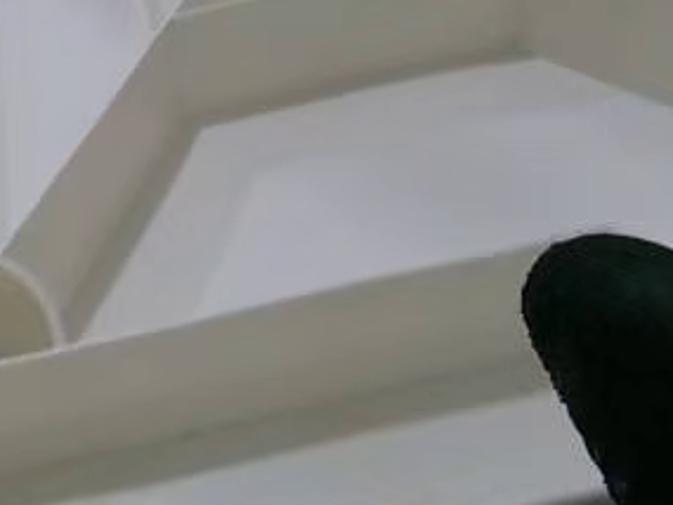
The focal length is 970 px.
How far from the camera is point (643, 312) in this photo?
0.088 m

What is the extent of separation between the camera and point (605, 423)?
0.093 metres

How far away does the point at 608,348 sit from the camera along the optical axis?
9.2 centimetres

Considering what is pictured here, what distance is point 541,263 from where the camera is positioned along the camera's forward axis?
0.103 metres

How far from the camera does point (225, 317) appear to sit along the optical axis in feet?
0.448
